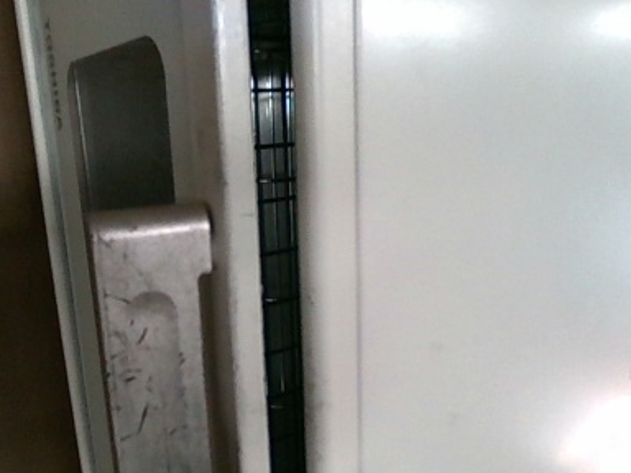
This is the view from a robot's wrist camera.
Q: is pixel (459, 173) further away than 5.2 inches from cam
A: yes
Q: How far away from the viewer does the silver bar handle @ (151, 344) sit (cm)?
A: 13.0
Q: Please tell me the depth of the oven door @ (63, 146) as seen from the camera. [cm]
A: 24.6
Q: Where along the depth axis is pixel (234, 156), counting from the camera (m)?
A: 0.133
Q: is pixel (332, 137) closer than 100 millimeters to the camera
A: no
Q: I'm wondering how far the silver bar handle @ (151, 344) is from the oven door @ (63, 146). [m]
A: 0.145
